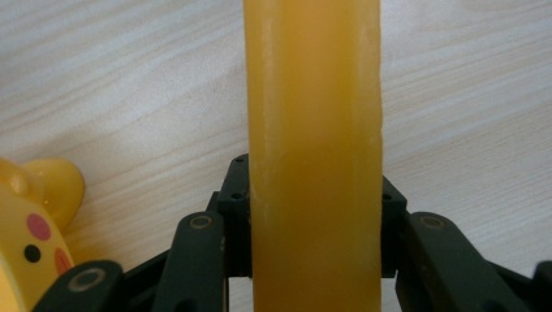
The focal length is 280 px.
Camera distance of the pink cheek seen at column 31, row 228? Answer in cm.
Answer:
~9.1 cm
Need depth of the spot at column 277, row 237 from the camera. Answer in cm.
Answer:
~6.6 cm
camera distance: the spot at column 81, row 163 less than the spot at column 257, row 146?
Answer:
no
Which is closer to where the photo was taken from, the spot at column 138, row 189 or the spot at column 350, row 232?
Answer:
the spot at column 350, row 232
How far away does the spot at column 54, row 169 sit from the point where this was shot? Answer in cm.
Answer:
~11.7 cm
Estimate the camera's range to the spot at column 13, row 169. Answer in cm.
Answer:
~9.4 cm
